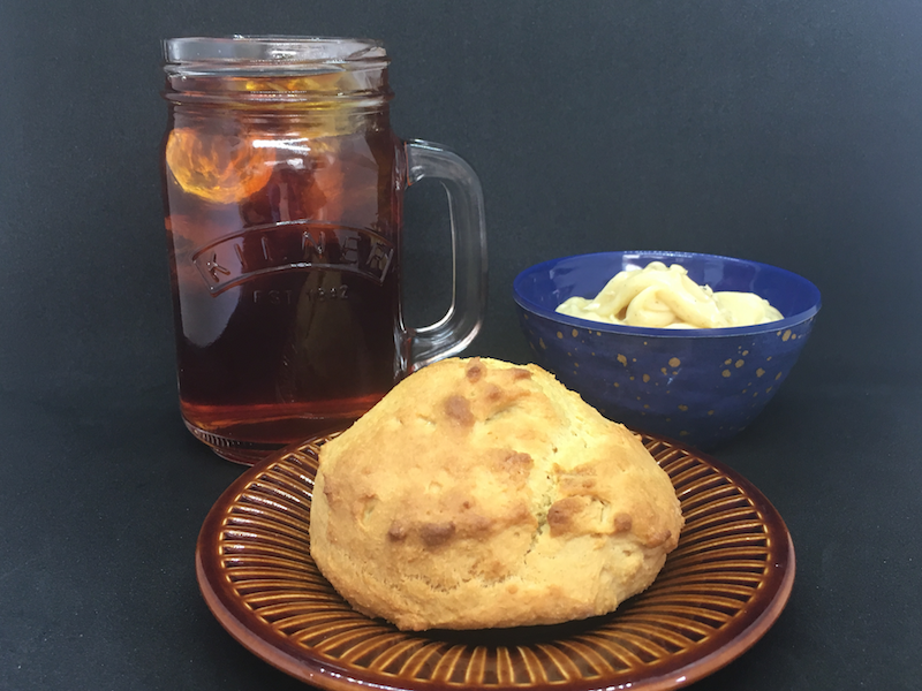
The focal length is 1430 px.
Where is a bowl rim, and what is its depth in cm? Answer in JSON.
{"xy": [663, 331], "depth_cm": 47.3}
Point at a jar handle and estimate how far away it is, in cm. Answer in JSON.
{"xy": [461, 253], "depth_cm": 51.5}
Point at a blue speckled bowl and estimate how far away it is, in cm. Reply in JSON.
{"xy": [667, 359], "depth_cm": 47.7}
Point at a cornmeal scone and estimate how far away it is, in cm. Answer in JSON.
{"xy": [490, 503], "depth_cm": 38.5}
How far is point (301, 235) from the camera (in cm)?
46.4
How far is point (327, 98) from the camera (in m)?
0.454
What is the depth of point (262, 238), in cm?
46.1
